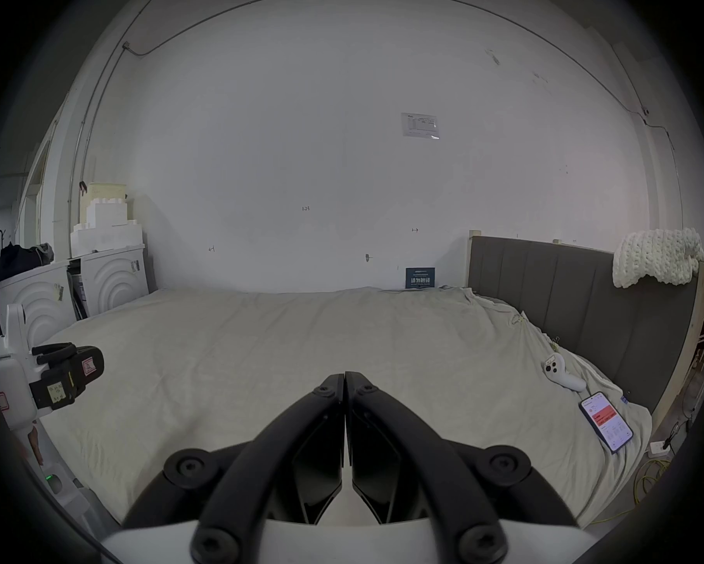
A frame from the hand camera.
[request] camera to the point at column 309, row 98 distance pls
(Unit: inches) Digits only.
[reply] 39.2
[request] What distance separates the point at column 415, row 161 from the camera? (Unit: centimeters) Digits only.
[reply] 109.8
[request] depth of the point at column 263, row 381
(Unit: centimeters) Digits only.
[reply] 44.5
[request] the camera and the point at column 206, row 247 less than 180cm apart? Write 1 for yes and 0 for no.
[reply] 1
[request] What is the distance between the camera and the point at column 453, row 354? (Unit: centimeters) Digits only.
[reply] 52.6
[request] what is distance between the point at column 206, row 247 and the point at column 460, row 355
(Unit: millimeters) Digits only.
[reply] 1459
